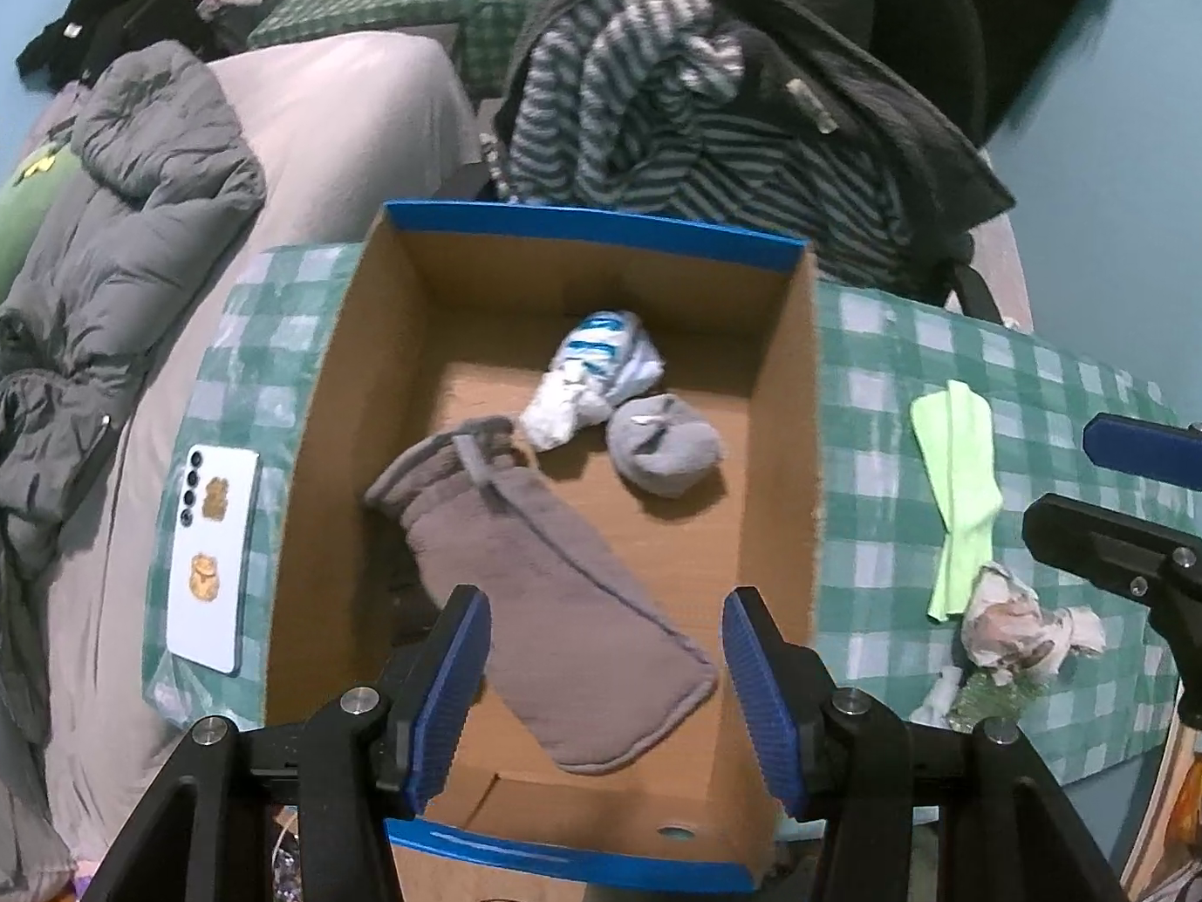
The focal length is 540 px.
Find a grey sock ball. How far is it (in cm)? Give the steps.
Pixel: (661, 442)
Endpoints: (622, 405), (698, 481)
Size in the image = √((698 - 622)² + (481 - 405)²) = 107 px
Physical size ≈ 6.0 cm
Distance = focal length × physical size / size in the image = 540 × 6.0 / 107 = 30.3 cm
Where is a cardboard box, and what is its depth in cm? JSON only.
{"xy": [463, 301], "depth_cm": 33.5}
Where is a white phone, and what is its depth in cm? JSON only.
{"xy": [206, 553], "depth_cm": 30.0}
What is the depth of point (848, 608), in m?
0.304
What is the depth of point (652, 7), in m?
0.305
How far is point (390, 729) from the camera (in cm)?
7.0
